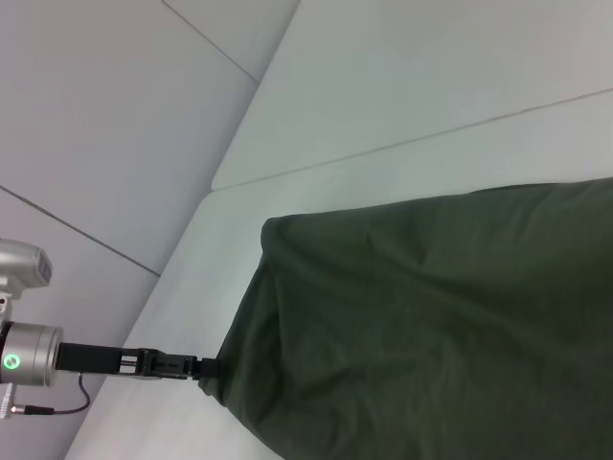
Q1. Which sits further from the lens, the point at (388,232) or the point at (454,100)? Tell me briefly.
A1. The point at (454,100) is the farther one.

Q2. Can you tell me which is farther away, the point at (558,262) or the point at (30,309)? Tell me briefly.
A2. That's the point at (30,309).

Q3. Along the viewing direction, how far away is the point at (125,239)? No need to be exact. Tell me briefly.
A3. 0.91 m, roughly.

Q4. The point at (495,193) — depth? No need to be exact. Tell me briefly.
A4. That's 0.41 m.

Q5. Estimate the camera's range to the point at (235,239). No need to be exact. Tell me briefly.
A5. Looks like 0.79 m.

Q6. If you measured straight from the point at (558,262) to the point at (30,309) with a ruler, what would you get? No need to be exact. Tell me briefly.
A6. Looks like 0.73 m.

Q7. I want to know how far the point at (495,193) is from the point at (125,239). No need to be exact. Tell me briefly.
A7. It comes to 0.66 m.

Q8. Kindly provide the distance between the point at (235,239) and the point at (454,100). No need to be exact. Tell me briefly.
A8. Looks like 0.36 m.

